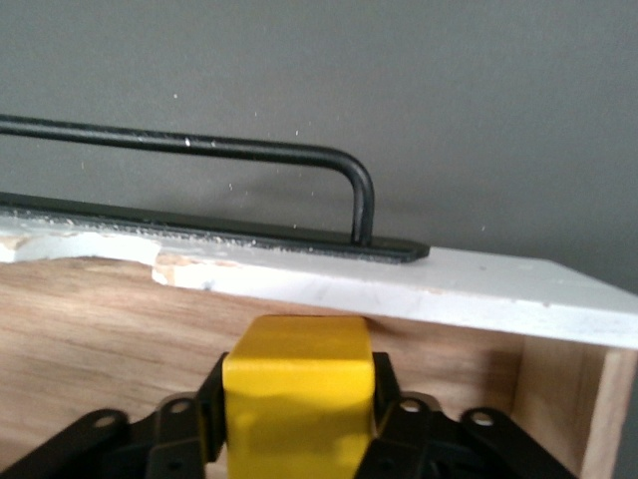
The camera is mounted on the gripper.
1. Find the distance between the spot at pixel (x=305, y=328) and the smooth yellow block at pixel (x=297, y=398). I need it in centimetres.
Around 3.2 cm
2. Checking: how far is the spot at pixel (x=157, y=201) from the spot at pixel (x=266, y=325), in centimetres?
Around 18.6 cm
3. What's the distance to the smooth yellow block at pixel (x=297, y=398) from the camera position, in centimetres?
Around 11.8 cm
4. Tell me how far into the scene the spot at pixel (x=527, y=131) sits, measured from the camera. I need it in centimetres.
Around 26.1 cm
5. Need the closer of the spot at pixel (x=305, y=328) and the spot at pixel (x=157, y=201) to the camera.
The spot at pixel (x=305, y=328)
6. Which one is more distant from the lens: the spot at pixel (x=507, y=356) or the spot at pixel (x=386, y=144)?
The spot at pixel (x=386, y=144)
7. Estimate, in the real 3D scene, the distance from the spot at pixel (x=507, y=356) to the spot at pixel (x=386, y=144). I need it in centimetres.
Around 16.2 cm
